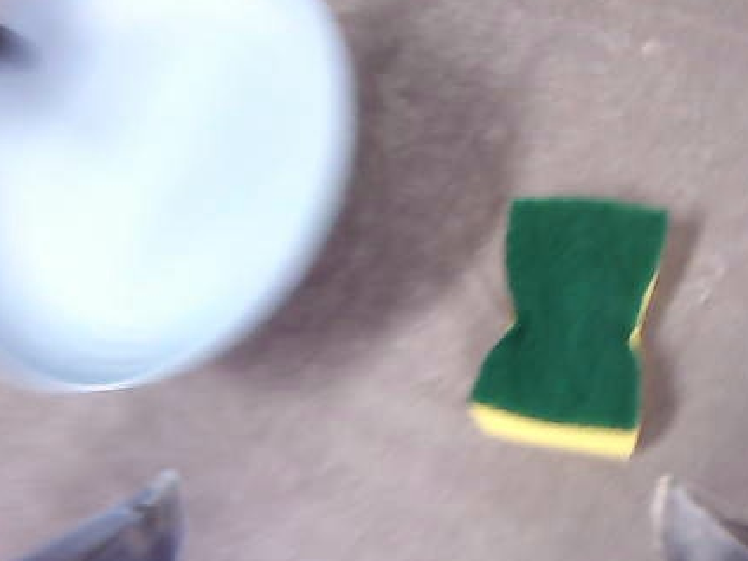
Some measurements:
Query: what sideways move puts the gripper in line with the sponge near <558, 385>? (in millimeters)
Result: Looks like 54 millimetres to the right.
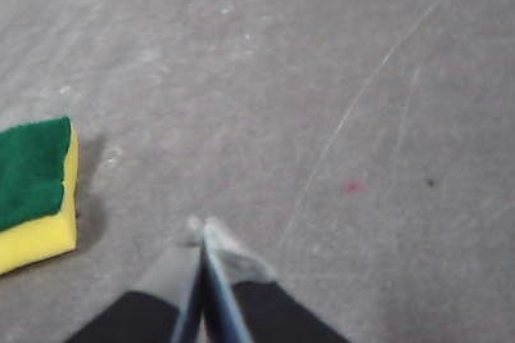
Query: what sideways move puts the gripper in line with the sponge near <23, 166>? (in millimeters)
Result: Looks like 107 millimetres to the left.
